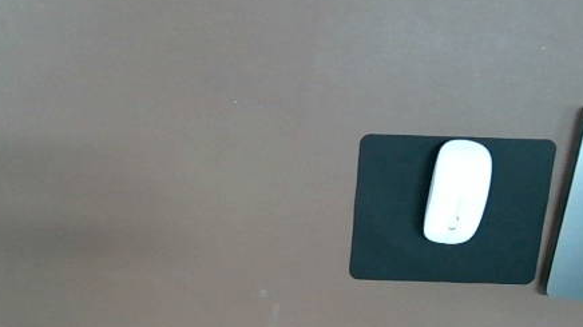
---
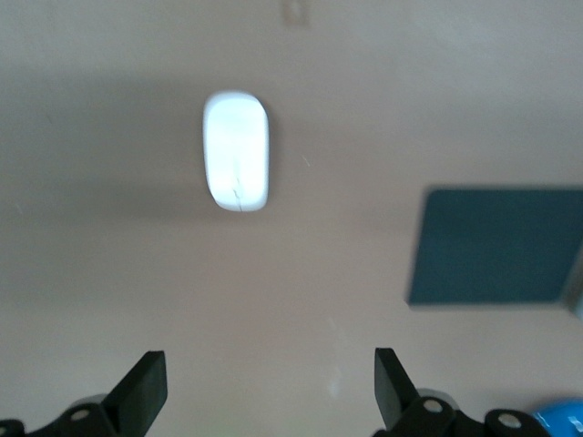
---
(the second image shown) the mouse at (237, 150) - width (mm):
65
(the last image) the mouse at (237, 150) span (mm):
123
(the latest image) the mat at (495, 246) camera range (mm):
414
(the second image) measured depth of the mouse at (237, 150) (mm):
347
